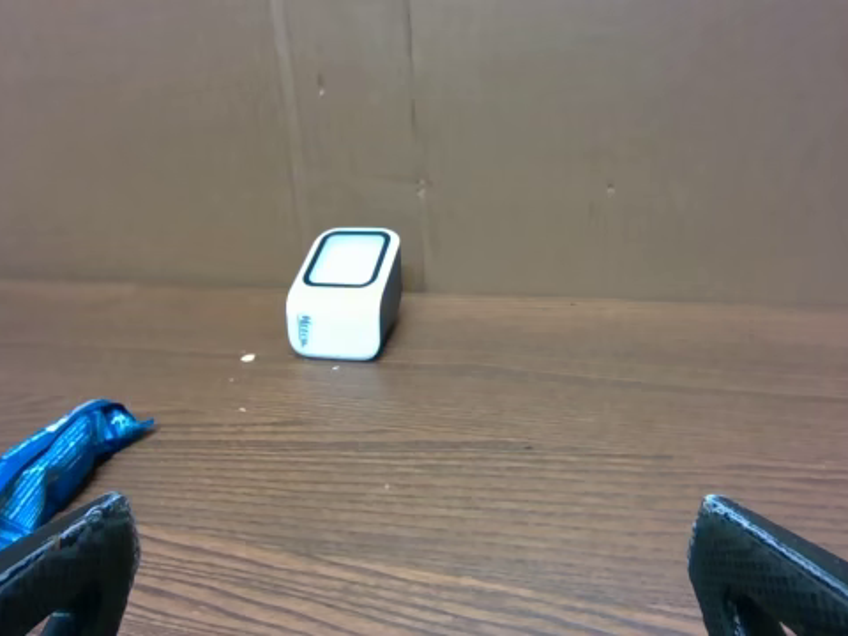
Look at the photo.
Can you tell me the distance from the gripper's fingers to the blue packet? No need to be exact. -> 14 inches
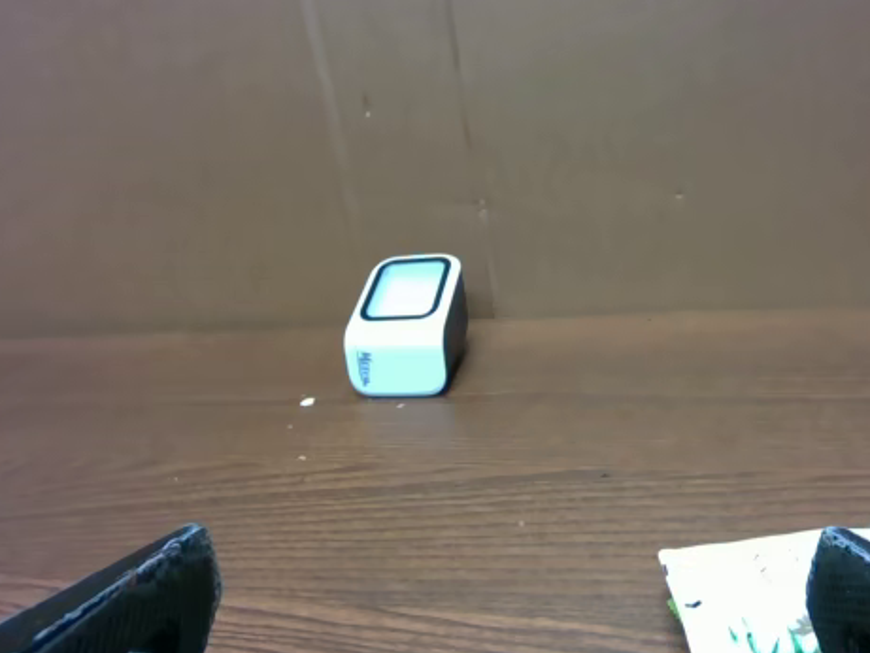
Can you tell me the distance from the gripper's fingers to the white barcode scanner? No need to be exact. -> 17 inches
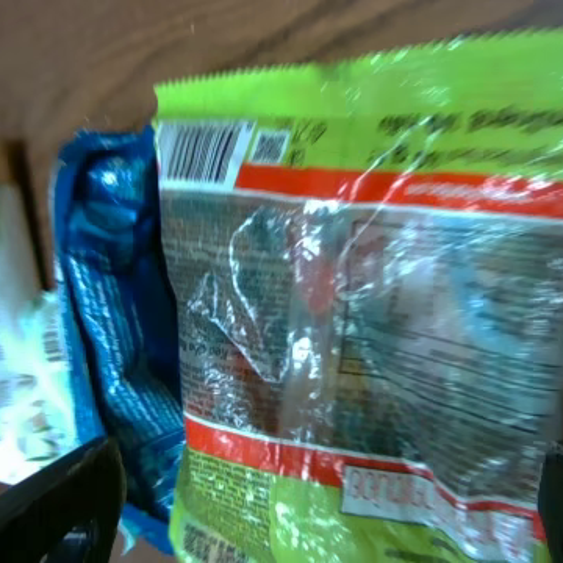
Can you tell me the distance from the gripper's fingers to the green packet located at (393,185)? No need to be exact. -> 3 inches
